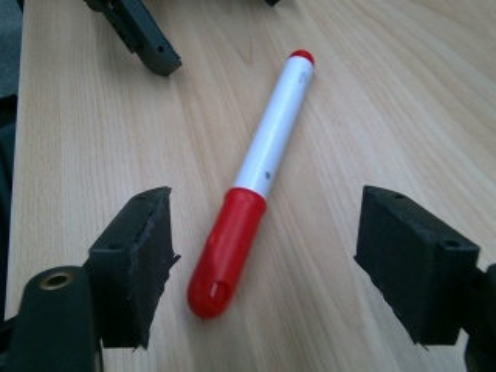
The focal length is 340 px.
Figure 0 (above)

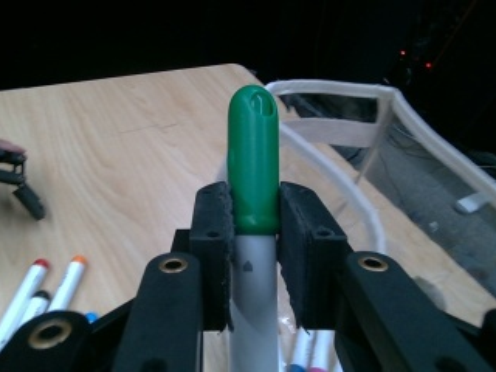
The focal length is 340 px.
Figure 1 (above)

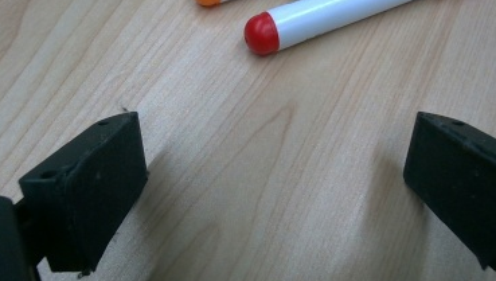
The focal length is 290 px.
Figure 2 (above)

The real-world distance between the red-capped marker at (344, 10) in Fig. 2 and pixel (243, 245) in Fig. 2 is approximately 9.2 centimeters.
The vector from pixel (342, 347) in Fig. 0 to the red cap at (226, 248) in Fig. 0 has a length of 5.2 centimeters.
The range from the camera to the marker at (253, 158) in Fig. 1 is 9.8 centimeters.
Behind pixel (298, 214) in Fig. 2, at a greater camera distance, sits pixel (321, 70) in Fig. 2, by 2.0 centimeters.
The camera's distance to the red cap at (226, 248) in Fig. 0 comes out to 11.8 centimeters.
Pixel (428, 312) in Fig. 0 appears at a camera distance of 7.1 centimeters.
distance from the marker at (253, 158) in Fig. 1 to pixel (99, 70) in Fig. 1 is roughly 127.9 centimeters
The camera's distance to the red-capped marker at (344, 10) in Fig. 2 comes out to 10.9 centimeters.
